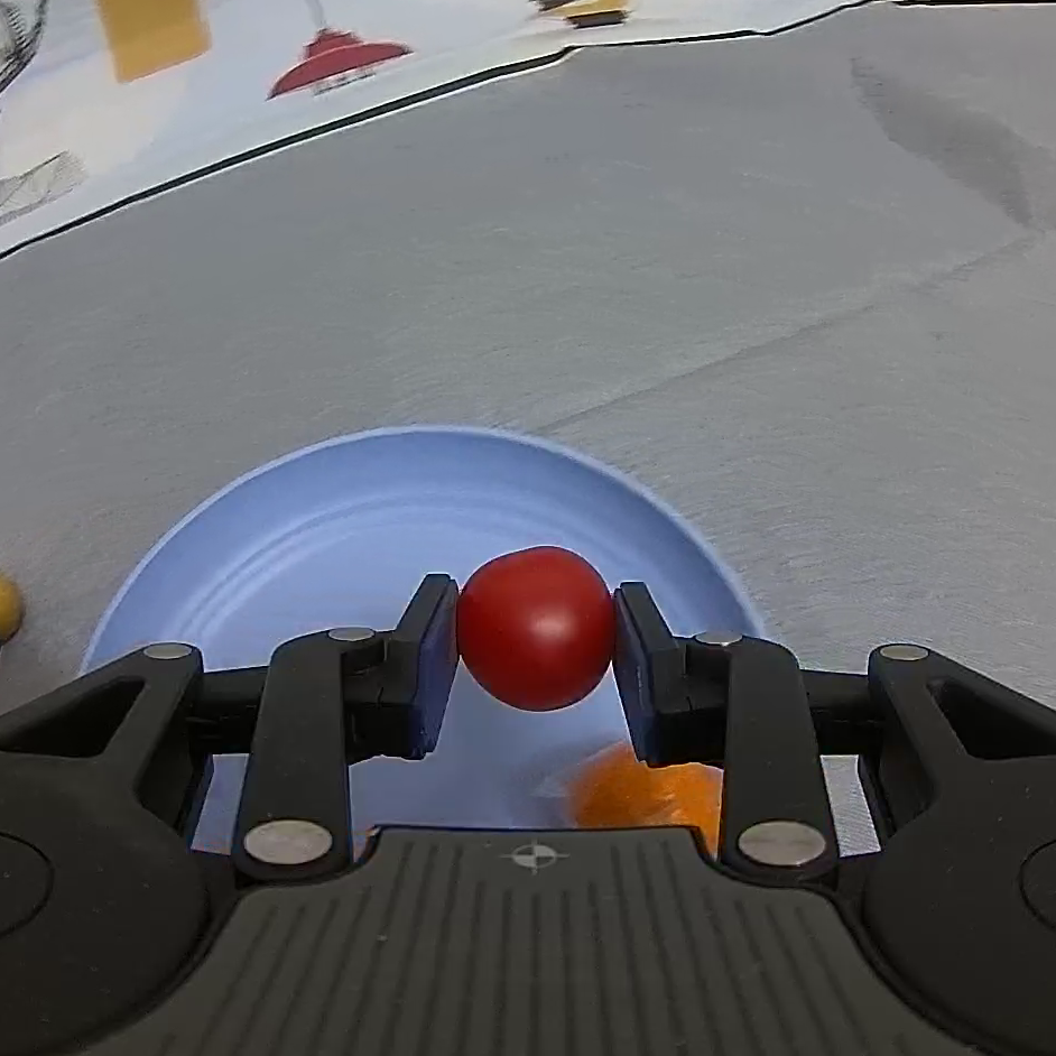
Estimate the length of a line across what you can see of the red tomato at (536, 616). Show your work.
Physical size ~ 2.7 cm
Edges: (536, 547), (536, 712)
Apparent size = 712 - 547 = 165 px
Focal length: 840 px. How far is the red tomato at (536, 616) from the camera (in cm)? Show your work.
Depth = focal length * physical size / apparent size = 840 * 2.7 / 165 = 13.7 cm
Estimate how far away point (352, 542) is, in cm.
25.8
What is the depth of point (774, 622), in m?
0.240
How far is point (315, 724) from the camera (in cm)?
7.7
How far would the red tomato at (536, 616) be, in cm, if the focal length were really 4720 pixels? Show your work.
Depth = focal length * physical size / apparent size = 4720 * 2.7 / 165 = 77.2 cm
